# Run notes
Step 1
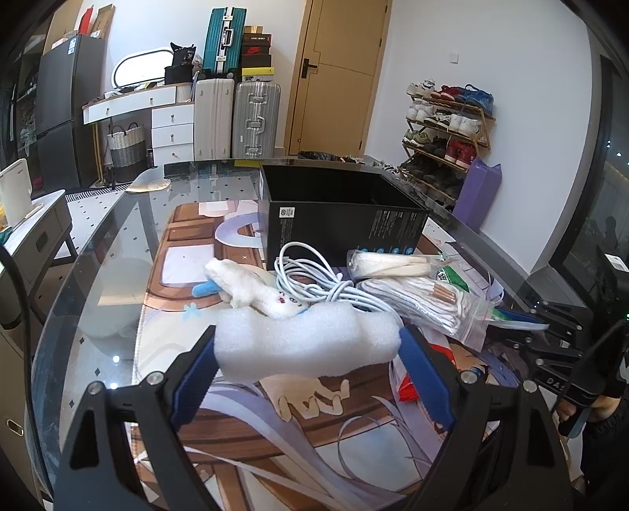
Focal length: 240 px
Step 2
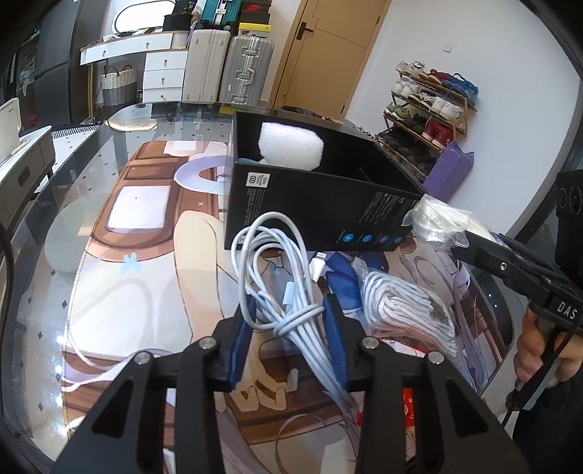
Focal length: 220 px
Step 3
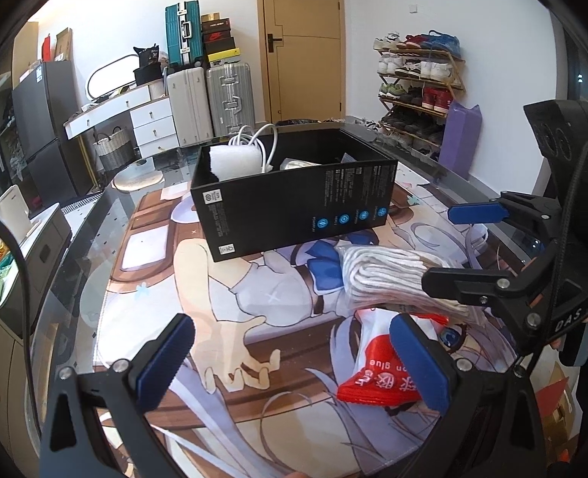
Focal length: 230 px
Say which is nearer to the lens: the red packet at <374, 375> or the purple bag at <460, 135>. the red packet
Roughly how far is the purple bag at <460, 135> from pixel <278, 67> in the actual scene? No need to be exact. ~180 centimeters
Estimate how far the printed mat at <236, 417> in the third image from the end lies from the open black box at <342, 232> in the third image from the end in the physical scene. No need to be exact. ~18 centimeters
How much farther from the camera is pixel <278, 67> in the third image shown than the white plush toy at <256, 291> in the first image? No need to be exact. 171 centimeters
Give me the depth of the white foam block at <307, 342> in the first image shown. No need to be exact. ~10 centimeters
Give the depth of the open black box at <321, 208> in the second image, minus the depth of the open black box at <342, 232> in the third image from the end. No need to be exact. -7 centimeters
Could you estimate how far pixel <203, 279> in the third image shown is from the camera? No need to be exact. ~18 centimeters
